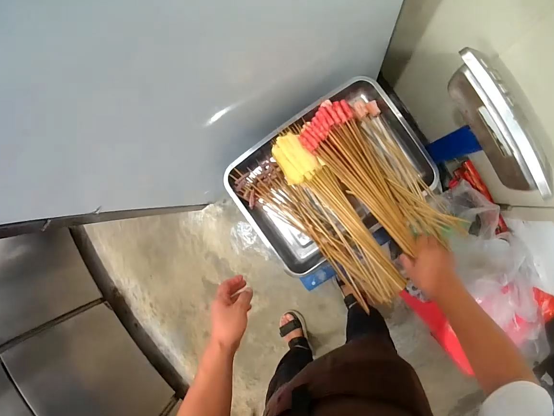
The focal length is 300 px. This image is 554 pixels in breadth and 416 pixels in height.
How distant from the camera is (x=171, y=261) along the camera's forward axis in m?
1.301

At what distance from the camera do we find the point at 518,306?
1.907 feet

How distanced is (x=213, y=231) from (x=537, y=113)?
119.0 centimetres

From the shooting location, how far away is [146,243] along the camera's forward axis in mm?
1313

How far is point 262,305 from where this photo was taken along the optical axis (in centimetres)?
127.0

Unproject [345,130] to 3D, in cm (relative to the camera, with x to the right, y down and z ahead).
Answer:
(12.1, -14.3, 51.9)

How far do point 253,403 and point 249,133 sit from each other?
4.068ft

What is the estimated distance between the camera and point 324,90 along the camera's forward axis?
63.8 cm

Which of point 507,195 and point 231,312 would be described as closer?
point 231,312

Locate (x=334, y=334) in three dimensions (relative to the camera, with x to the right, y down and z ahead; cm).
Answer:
(24.4, 56.0, 121.2)

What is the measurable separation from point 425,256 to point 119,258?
1.393 m

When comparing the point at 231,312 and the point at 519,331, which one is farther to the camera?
the point at 519,331

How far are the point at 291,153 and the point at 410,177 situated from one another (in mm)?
248

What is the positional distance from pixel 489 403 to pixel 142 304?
1.436 m

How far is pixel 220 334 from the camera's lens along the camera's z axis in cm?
40.1

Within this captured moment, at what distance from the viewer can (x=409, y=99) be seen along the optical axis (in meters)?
0.914

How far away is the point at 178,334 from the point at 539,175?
1.445 meters

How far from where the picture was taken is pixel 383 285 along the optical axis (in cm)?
54.6

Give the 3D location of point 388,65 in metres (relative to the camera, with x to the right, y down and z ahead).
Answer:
(0.374, -0.518, 0.913)

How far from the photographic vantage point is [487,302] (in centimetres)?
63.1
